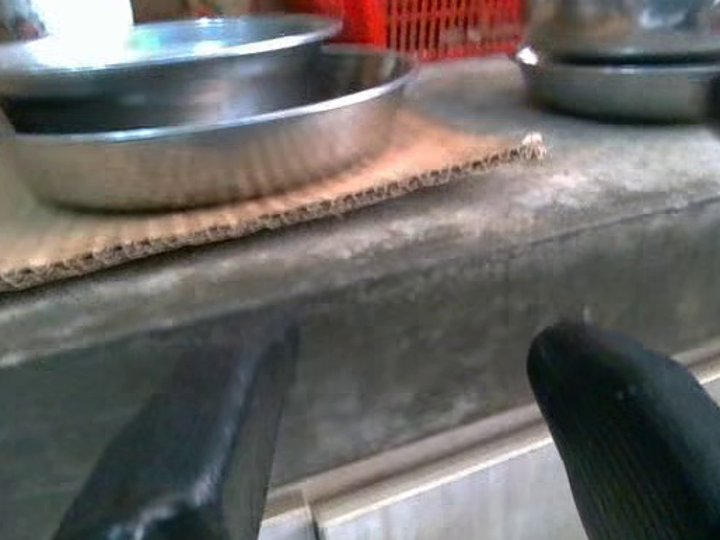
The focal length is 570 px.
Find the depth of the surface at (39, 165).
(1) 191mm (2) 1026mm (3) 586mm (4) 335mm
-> (1)
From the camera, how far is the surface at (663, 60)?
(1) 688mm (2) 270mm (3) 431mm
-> (2)
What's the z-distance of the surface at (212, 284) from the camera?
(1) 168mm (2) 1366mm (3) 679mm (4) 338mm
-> (1)
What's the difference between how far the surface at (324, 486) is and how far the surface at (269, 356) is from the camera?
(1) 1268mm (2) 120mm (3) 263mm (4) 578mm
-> (2)
